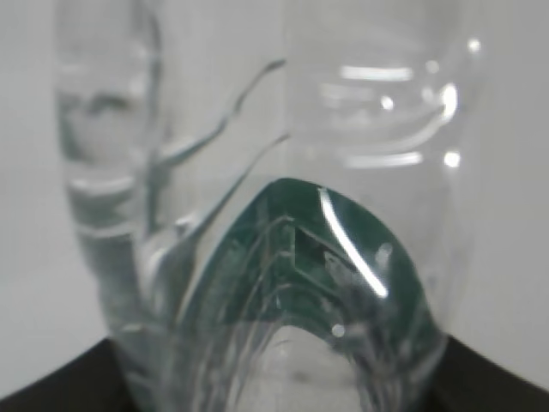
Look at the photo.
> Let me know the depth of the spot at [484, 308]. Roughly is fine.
27 cm
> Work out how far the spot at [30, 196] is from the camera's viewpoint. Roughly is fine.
29 cm
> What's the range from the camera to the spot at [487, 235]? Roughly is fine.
27 cm
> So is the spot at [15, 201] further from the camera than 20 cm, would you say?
yep
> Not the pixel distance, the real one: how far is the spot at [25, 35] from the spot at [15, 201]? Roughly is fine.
11 cm
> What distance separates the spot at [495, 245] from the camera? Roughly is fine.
27 cm
